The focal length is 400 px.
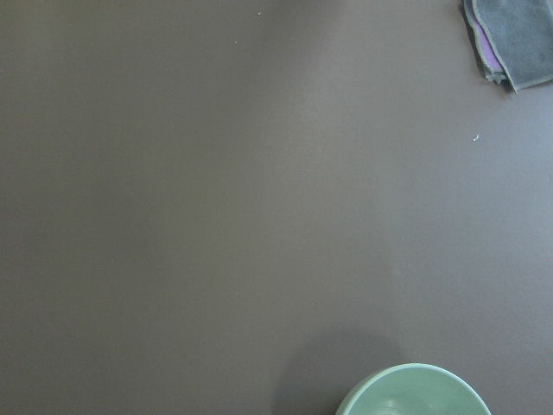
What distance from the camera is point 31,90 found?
0.35 meters

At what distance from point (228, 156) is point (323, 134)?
0.320ft

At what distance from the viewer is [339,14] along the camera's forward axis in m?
0.44

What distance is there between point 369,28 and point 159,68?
23.2 cm

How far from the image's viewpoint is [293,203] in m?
0.37

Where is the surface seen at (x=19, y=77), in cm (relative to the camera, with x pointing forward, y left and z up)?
(34.7, 22.3, 11.5)

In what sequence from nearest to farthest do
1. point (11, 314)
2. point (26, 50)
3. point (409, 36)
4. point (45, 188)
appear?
point (11, 314) < point (45, 188) < point (26, 50) < point (409, 36)

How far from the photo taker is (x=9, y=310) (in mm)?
301

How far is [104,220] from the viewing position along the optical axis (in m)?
0.33

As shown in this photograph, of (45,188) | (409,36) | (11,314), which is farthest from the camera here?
(409,36)

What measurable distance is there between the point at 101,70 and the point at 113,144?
2.89 inches

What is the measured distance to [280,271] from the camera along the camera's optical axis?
0.35 metres

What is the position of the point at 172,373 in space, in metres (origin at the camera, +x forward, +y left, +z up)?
(0.314, 0.082, -0.127)

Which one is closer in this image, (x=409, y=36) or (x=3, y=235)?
(x=3, y=235)

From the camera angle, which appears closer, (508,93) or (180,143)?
(180,143)

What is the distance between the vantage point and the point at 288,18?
423 mm

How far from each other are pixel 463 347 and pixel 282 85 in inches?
11.95

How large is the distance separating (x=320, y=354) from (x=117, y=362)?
0.16 m

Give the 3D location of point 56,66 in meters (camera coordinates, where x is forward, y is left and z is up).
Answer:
(0.357, 0.196, 0.128)

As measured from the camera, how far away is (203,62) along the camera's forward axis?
38.8 cm

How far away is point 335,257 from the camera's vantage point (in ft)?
1.20

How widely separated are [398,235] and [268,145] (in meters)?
0.15
